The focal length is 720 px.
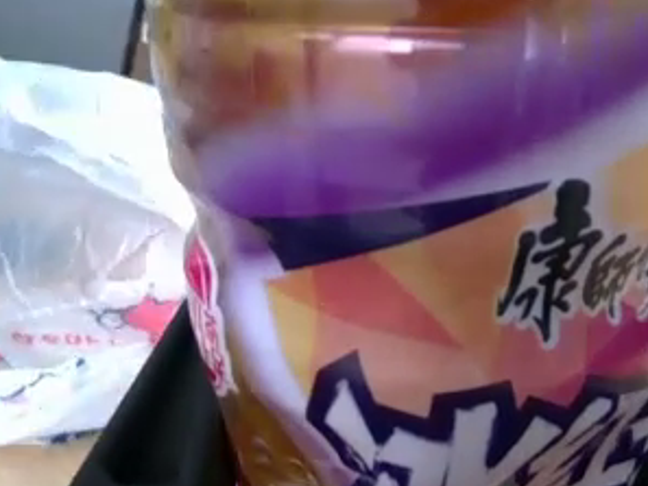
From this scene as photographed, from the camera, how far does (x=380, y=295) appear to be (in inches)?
2.58

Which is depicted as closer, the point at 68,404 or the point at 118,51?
the point at 68,404

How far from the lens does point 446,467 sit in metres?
0.072

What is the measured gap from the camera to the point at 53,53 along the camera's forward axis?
0.690 meters

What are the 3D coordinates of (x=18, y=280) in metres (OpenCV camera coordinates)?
(-0.213, 0.027, 0.508)

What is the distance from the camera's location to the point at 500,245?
63mm

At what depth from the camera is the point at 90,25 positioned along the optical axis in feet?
2.224

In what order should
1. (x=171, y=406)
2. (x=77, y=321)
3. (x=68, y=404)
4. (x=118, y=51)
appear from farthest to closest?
(x=118, y=51) > (x=77, y=321) > (x=68, y=404) > (x=171, y=406)

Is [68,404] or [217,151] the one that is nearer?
[217,151]

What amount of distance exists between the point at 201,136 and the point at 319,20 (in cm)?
1.7

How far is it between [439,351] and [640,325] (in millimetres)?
21

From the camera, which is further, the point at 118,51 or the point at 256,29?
the point at 118,51

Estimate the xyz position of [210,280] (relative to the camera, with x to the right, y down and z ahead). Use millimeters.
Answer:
(-12, 4, 76)

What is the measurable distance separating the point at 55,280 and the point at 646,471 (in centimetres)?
49.5

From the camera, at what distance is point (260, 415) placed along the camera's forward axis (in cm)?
7.8

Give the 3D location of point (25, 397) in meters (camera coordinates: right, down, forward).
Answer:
(-0.138, 0.072, 0.332)

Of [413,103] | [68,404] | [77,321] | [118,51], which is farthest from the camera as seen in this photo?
[118,51]

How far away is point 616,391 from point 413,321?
24 mm

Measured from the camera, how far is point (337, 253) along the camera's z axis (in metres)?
0.065

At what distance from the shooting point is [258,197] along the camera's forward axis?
6.6 centimetres

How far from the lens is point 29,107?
47.3cm
